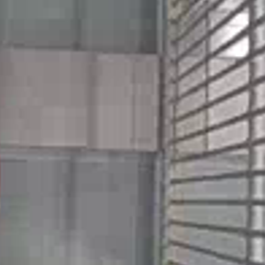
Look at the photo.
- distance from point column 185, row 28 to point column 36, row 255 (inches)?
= 8.9
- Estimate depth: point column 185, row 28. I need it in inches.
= 19.9
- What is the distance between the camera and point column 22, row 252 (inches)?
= 19.3
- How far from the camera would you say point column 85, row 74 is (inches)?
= 20.2
